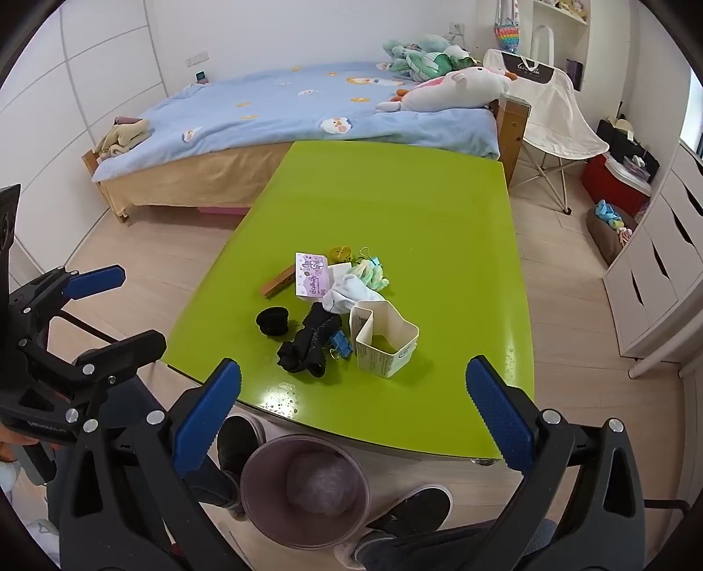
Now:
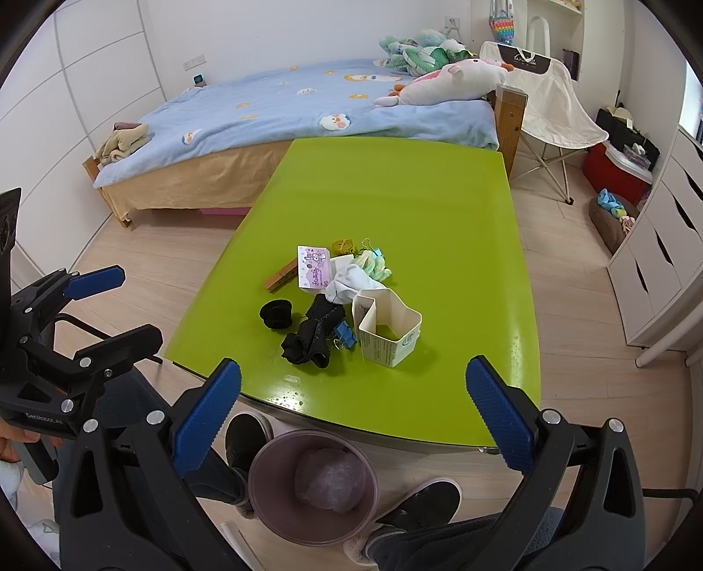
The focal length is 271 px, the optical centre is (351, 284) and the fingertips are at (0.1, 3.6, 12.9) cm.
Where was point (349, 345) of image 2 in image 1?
[345, 355]
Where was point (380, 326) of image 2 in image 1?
[376, 336]
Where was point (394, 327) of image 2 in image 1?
[390, 338]
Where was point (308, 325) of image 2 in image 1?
[304, 334]
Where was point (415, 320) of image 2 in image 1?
[412, 334]
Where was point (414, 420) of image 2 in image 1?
[408, 430]
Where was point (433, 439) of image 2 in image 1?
[425, 450]
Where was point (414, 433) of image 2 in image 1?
[407, 444]
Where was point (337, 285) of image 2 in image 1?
[334, 295]
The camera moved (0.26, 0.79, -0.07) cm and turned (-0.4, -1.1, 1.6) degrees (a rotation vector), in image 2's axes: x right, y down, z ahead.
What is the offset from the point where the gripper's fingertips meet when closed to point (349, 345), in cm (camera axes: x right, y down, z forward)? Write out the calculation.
Match in image 1: (345, 355)
Lens distortion: small
With the camera's turn undone = (345, 355) rotated by (0.4, 1.1, -1.6) degrees = (352, 353)
Parallax in y = 353 − 345 = 8 px, too small to triangulate
Depth by eye ≈ 27.3 cm
Right of the camera = (x − centre x) × depth / focal length = (349 − 351) × 27.3 / 271 = -0.2 cm
Down from the camera = (y − centre y) × depth / focal length = (345 − 284) × 27.3 / 271 = 6.1 cm
From the fingertips = (right, down, depth) − fingertips = (-0.2, 6.1, 27.3) − (0.1, 3.6, 12.9) = (-0.3, 2.5, 14.4) cm
Between the fingers? no
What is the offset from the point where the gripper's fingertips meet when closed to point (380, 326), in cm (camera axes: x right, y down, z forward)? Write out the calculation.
Match in image 1: (376, 336)
Lens distortion: small
With the camera's turn undone = (376, 336) rotated by (0.4, 1.1, -1.6) degrees = (383, 333)
Parallax in y = 333 − 326 = 7 px, too small to triangulate
Depth by eye ≈ 28.1 cm
Right of the camera = (x − centre x) × depth / focal length = (380 − 351) × 28.1 / 271 = 3.0 cm
Down from the camera = (y − centre y) × depth / focal length = (326 − 284) × 28.1 / 271 = 4.4 cm
From the fingertips = (right, down, depth) − fingertips = (3.0, 4.4, 28.1) − (0.1, 3.6, 12.9) = (2.9, 0.8, 15.2) cm
Between the fingers? no
